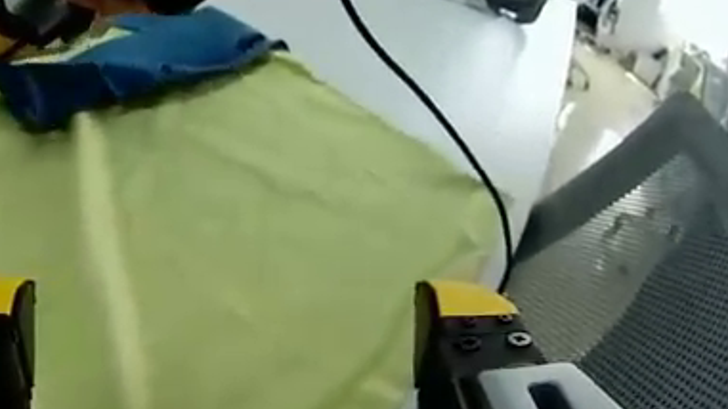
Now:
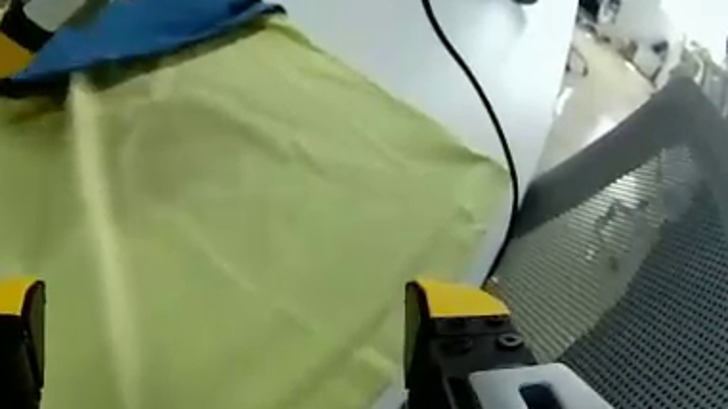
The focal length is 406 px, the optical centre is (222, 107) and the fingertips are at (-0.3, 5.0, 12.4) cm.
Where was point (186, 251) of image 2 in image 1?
[192, 284]
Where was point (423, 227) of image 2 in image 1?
[426, 255]
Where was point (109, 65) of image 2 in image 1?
[114, 102]
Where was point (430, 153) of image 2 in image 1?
[433, 182]
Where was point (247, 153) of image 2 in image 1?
[251, 187]
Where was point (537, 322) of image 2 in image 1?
[543, 341]
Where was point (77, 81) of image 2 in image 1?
[82, 116]
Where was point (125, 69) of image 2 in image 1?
[129, 106]
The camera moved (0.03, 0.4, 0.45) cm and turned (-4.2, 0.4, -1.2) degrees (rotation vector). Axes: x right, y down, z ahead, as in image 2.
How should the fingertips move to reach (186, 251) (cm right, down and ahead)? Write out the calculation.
Match in image 1: (192, 284)
Lens distortion: small
Without the rotation = (192, 284) rotated by (4.2, -0.4, 1.2) degrees = (187, 249)
Parallax in y = 249 - 251 = -2 px, too small to triangulate
Estimated depth ≈ 18.7 cm
Right of the camera ≈ -1.8 cm
Down from the camera ≈ 7.0 cm
Offset = (right, down, depth) - fingertips = (-1.8, 7.0, 18.7) - (-0.3, 5.0, 12.4) = (-1.5, 2.0, 6.3) cm
Between the fingers? no
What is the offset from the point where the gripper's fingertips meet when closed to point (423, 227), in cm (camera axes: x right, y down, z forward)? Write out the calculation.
Match in image 1: (426, 255)
Lens distortion: too large to triangulate
Estimated depth ≈ 21.2 cm
Right of the camera ≈ 11.9 cm
Down from the camera ≈ 7.2 cm
Offset = (right, down, depth) - fingertips = (11.9, 7.2, 21.2) - (-0.3, 5.0, 12.4) = (12.2, 2.2, 8.8) cm
Between the fingers? no
